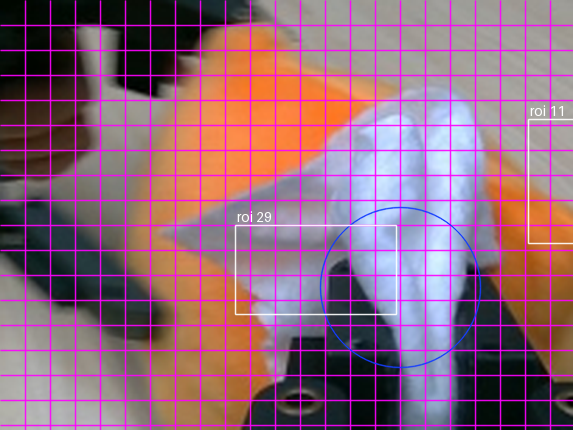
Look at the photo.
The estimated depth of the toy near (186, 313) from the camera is 0.132 m.
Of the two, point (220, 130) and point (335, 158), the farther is point (220, 130).
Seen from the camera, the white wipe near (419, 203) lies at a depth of 0.093 m.
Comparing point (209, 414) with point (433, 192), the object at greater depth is point (209, 414).
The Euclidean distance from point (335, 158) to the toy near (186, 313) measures 0.051 m.
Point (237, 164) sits 0.126 m from the camera.
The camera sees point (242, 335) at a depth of 0.116 m.
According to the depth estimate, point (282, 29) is 0.420 m from the camera.
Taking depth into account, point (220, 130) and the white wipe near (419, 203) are 0.054 m apart.
